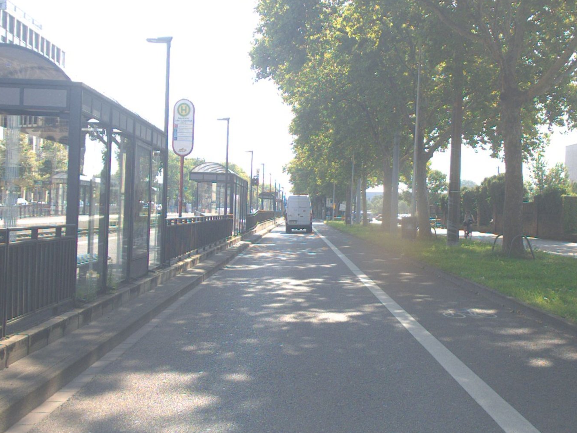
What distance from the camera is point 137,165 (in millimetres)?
11222

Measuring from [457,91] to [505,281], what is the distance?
1621 cm

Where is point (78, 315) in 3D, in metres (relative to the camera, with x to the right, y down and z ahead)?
(-2.37, 1.07, 7.97)

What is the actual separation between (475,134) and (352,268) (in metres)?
31.0

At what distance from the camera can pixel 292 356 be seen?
23.5ft

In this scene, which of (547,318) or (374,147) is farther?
(374,147)

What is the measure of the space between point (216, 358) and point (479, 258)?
45.5 ft

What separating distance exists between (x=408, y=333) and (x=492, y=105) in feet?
106

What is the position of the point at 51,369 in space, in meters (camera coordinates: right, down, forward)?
(-2.04, 1.25, 6.10)

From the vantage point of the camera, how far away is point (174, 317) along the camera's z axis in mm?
9780

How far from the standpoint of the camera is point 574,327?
8750 mm

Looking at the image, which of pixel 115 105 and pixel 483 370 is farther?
pixel 115 105

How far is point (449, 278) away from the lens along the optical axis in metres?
15.6

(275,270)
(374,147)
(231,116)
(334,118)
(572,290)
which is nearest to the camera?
(572,290)

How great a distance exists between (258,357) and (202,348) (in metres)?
0.74

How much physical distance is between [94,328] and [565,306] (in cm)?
646

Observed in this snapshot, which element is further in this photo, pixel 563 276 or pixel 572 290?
pixel 563 276

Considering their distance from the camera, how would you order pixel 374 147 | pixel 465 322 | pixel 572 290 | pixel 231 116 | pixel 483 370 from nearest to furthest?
pixel 483 370 → pixel 465 322 → pixel 572 290 → pixel 231 116 → pixel 374 147

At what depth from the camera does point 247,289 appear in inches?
530

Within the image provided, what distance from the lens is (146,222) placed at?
484 inches

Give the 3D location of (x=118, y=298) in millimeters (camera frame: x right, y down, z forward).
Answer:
(-2346, 1071, 9739)

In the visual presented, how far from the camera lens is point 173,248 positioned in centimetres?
1481

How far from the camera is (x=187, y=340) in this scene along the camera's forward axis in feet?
26.6
